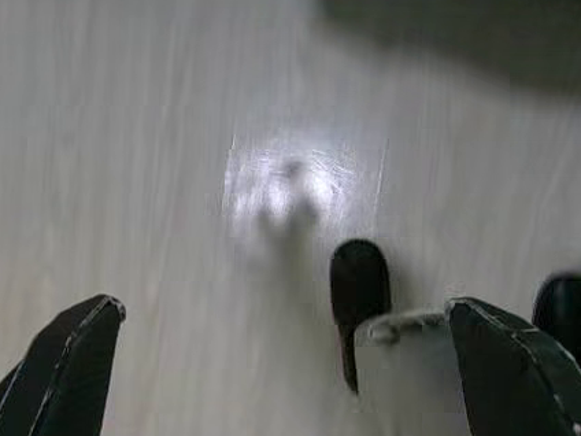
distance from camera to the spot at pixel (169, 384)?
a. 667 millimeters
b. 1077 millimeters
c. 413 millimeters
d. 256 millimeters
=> a
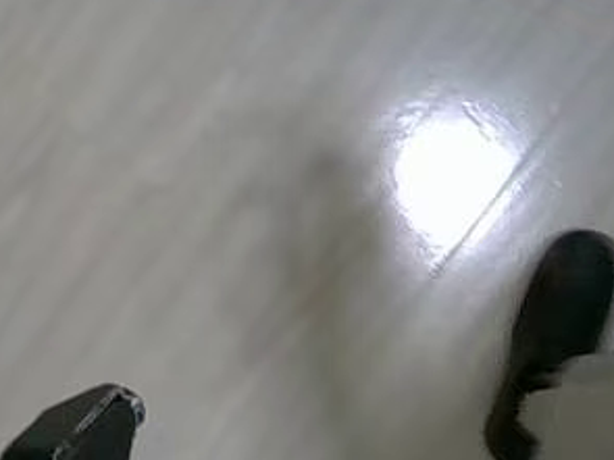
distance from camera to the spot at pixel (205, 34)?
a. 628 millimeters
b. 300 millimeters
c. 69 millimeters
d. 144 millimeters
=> a
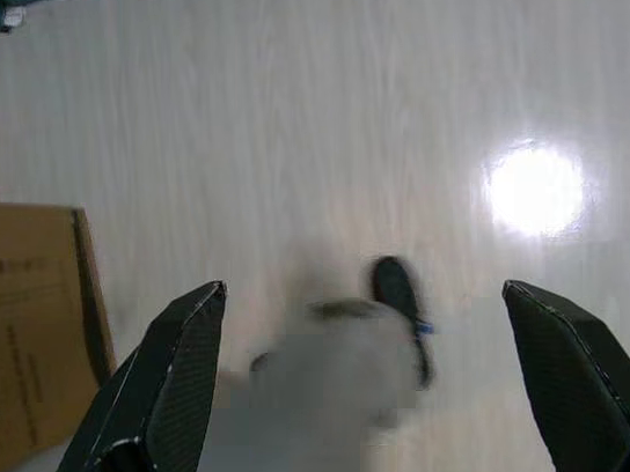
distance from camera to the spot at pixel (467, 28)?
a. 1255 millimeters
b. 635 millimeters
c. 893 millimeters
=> b
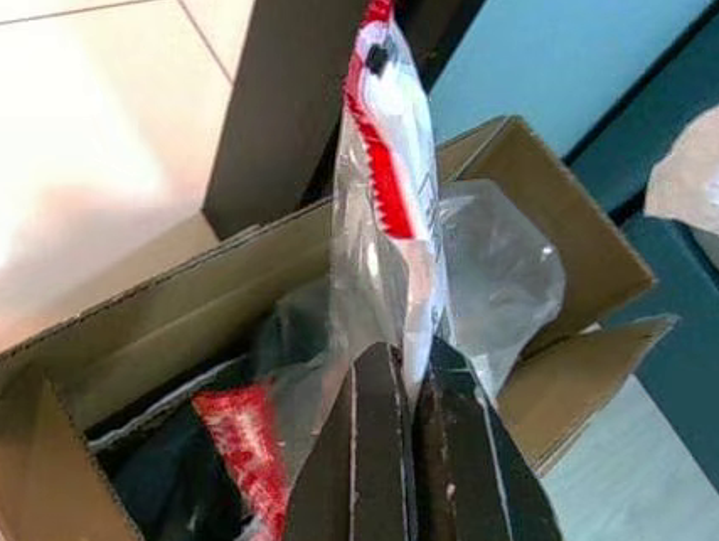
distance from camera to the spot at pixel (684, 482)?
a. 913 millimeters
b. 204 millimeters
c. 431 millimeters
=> a
